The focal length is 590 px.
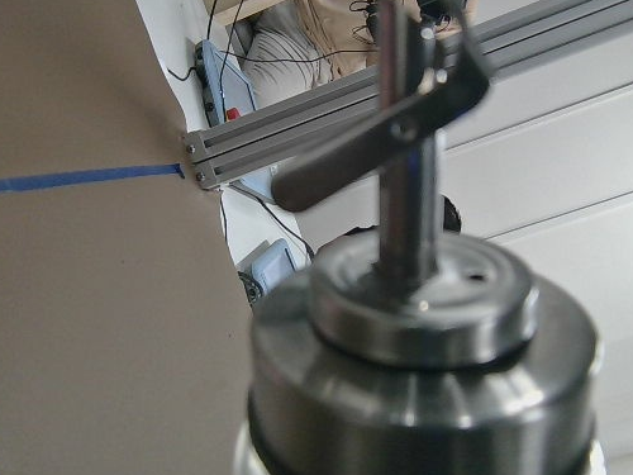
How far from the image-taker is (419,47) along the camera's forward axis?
13.5 cm

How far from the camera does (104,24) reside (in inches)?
22.98

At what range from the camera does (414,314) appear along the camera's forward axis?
132mm

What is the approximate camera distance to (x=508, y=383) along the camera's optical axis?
12.9 cm

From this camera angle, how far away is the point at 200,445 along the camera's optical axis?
1.671 ft

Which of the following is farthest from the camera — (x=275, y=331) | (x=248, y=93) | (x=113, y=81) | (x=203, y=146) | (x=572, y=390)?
(x=248, y=93)

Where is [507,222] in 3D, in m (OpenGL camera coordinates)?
(0.816, 0.065, -2.467)

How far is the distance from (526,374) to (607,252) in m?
2.562

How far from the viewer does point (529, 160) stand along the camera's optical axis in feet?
7.880

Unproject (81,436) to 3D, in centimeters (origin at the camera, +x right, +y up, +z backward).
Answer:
(-14.8, -12.6, -38.3)

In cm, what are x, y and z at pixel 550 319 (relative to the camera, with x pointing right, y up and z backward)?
(6.1, -2.1, -15.0)

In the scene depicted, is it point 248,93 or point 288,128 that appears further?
point 248,93

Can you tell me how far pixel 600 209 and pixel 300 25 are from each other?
1.520 meters

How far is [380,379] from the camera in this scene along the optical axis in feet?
0.431

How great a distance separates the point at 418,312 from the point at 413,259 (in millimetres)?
17

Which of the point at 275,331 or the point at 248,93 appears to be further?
the point at 248,93

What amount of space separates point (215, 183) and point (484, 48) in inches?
12.53

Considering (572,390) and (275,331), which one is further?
(275,331)

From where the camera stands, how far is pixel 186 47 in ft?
3.515

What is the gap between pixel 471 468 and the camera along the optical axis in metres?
0.121

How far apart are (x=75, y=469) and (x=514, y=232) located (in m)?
2.323

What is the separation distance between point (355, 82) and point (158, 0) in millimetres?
574

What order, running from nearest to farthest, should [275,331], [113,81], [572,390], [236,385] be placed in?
[572,390]
[275,331]
[113,81]
[236,385]
